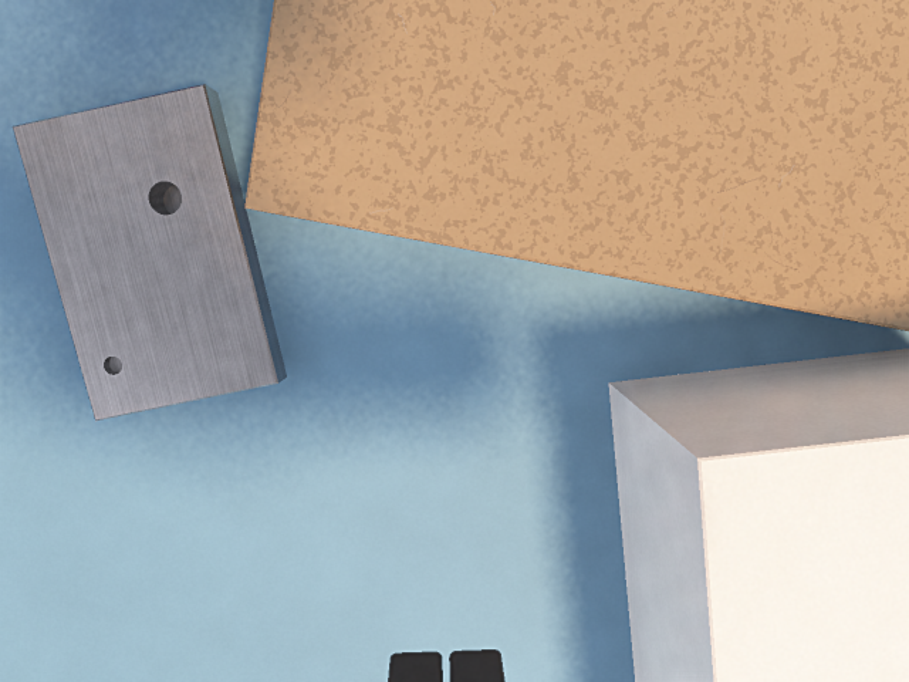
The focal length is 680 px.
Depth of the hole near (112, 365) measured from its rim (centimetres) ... 0.3
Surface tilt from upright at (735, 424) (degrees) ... 0
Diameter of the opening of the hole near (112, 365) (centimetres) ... 0.5
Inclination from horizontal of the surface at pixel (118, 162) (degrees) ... 0
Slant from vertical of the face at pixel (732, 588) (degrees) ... 90
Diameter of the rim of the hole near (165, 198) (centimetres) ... 0.9
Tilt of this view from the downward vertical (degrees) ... 7
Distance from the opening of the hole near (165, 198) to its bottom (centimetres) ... 1.0
